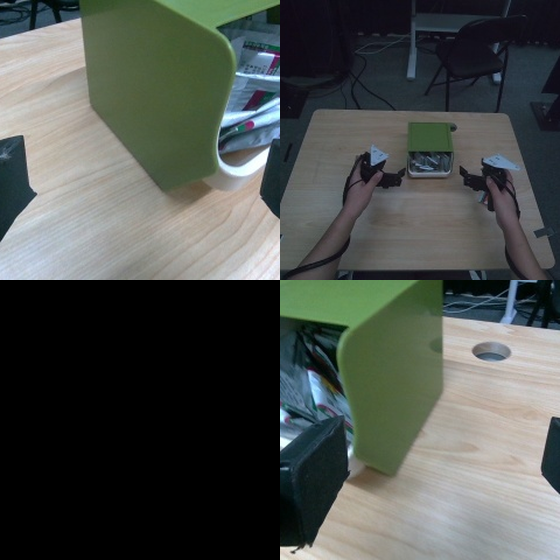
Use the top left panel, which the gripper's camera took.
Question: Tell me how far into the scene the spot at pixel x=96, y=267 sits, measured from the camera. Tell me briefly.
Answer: Approximately 16.0 cm.

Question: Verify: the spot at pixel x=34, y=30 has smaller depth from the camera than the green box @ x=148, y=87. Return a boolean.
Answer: False

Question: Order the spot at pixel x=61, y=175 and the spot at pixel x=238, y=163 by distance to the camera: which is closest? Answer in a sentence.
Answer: The spot at pixel x=238, y=163 sits closer.

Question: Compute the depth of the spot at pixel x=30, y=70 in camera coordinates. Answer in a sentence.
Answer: Its depth is about 29.0 cm.

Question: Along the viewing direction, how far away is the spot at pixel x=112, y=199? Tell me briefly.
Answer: 19.2 cm from the camera.

